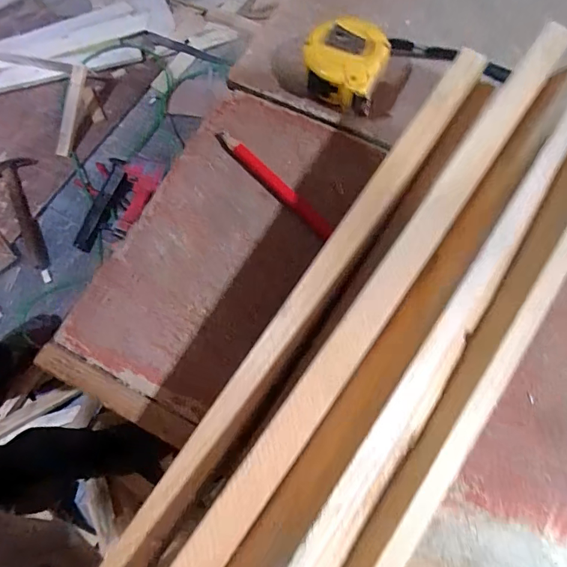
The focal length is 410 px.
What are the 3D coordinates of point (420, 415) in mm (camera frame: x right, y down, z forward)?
(73, 71, 217)

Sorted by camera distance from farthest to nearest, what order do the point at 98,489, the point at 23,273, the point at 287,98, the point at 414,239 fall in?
the point at 23,273 → the point at 98,489 → the point at 287,98 → the point at 414,239

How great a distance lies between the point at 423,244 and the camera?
231mm

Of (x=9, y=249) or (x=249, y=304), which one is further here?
(x=9, y=249)

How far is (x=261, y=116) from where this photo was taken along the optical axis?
34.0 centimetres

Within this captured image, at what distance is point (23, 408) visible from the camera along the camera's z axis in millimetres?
1016

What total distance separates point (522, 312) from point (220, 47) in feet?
4.698

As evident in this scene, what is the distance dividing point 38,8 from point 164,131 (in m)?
0.903

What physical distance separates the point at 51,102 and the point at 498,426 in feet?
5.372

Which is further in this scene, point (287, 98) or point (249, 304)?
point (287, 98)

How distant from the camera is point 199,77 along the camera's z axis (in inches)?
56.49

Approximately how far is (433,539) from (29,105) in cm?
171.5

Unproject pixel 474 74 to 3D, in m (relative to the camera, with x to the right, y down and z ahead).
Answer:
(0.128, -0.140, 0.270)

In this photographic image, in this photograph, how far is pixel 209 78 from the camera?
1.423 metres

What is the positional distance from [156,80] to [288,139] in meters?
1.306

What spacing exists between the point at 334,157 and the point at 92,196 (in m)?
1.140

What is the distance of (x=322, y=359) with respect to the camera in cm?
20.8

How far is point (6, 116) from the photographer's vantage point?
1.440 m

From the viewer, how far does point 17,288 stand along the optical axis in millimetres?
1171

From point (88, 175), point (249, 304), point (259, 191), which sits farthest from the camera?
point (88, 175)

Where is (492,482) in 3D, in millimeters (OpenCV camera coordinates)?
(123, 117, 237)

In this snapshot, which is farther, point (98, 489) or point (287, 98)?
point (98, 489)

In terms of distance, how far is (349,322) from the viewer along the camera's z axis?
213 millimetres
